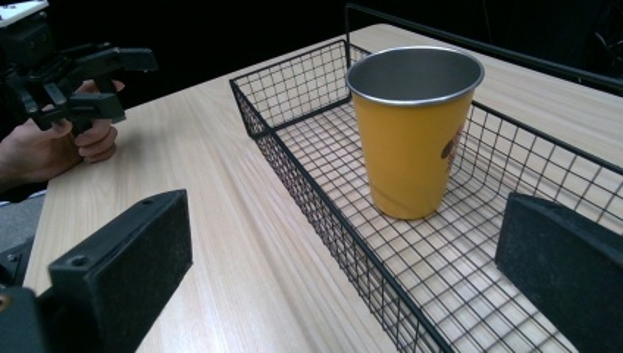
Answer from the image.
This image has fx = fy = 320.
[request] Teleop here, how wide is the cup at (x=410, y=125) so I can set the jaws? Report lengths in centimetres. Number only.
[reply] 6.9
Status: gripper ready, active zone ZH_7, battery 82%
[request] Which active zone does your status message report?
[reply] The active zone is ZH_7.
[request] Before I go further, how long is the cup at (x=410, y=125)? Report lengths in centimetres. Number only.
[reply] 12.1
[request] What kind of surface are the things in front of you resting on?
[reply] They are on a table with a light wood-grain top.
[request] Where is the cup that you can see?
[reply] The cup is standing inside a black wire basket.
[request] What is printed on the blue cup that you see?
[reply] The cup is yellow, not blue, and only part of a dark reddish print is visible on its side.
